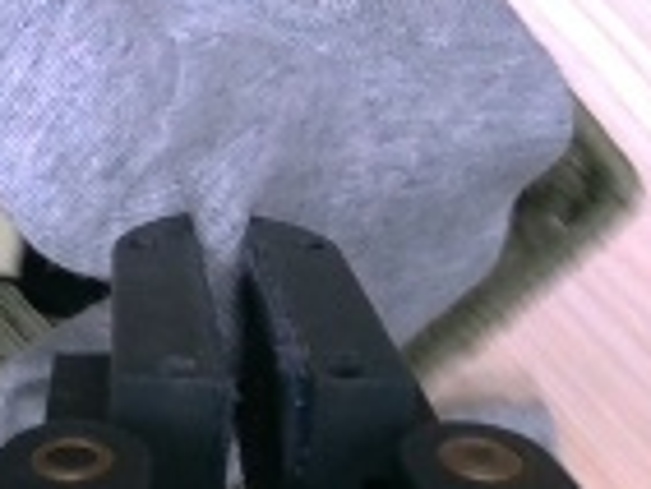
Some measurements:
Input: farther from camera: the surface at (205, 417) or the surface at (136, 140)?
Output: The surface at (136, 140).
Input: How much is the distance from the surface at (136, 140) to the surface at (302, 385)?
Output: About 5.0 cm.
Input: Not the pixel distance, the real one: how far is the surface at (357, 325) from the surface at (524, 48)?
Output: About 8.2 cm.
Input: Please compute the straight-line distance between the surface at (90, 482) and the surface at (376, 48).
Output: About 9.2 cm.
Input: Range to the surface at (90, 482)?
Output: About 6.9 cm.
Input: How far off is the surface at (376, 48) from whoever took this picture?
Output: About 14.6 cm.
